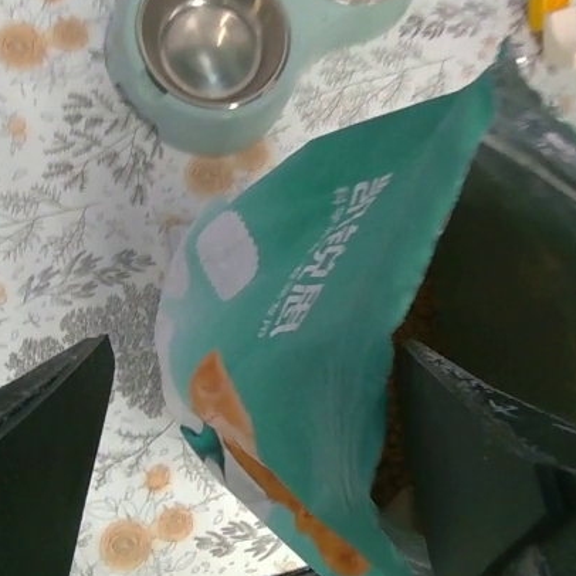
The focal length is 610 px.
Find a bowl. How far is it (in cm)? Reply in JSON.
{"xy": [213, 30], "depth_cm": 50.1}
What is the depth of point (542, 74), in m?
0.59
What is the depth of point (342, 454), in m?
0.15
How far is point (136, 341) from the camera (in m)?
0.49
